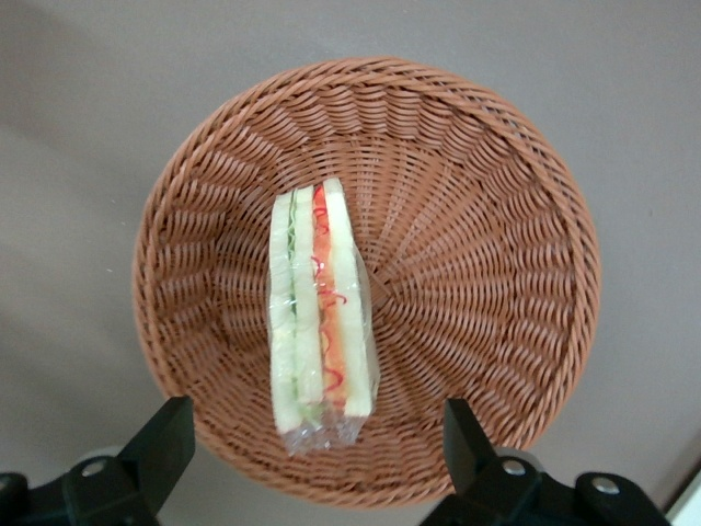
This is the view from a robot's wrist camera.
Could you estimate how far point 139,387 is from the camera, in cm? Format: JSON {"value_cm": 34.2}
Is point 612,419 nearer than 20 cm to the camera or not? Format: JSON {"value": false}
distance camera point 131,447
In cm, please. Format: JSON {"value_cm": 11.4}
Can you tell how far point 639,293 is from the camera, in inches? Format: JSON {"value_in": 12.5}
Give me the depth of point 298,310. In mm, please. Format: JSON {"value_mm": 224}
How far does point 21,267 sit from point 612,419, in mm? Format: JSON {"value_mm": 479}
